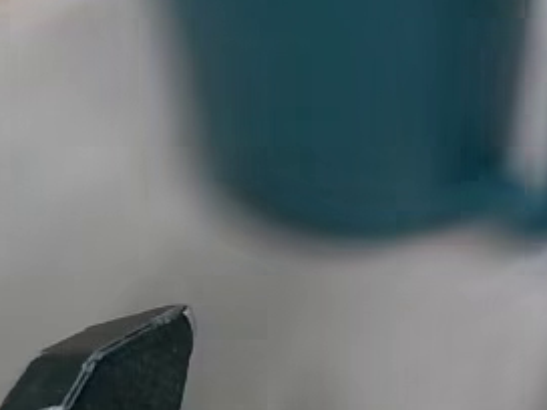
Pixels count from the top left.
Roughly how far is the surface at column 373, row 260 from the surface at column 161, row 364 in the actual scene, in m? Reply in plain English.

A string stretched from the surface at column 373, row 260 to the surface at column 161, row 364 would measure 0.068 meters.

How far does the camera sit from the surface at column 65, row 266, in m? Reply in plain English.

The surface at column 65, row 266 sits 0.157 meters from the camera.

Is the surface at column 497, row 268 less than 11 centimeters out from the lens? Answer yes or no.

No.

